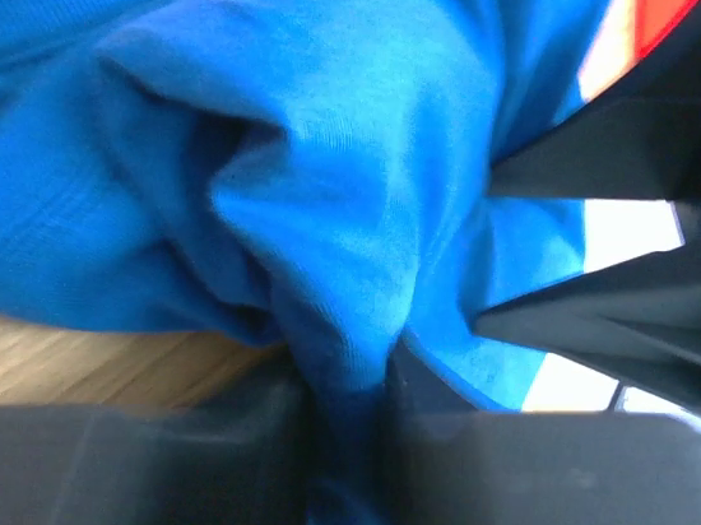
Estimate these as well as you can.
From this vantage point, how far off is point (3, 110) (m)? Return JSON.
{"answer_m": 0.08}

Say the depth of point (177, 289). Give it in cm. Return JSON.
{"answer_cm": 10}

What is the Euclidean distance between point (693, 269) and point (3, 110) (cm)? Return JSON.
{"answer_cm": 15}

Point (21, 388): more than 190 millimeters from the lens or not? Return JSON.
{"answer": false}

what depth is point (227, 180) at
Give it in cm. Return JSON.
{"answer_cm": 8}

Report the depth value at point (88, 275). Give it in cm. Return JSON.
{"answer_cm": 9}

